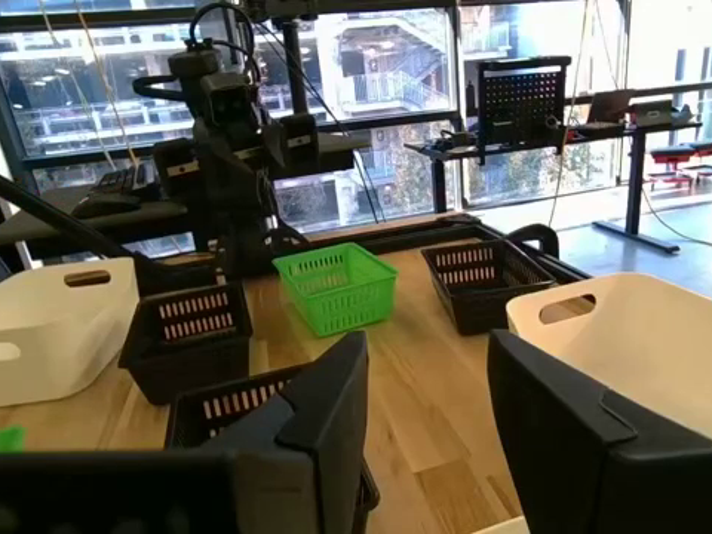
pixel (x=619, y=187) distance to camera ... 147.1 in
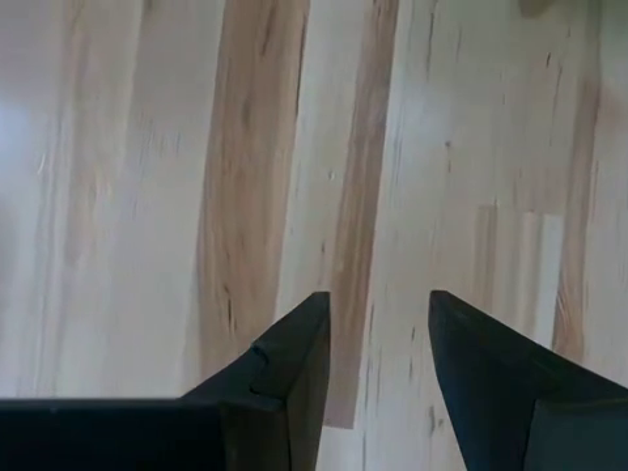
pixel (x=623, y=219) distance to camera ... 7.5 in
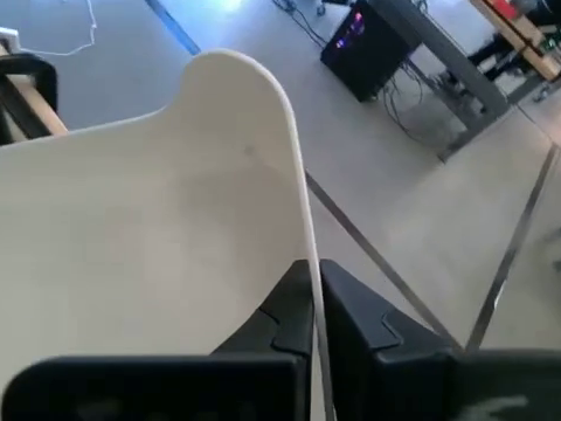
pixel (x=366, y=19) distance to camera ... 101.7 in
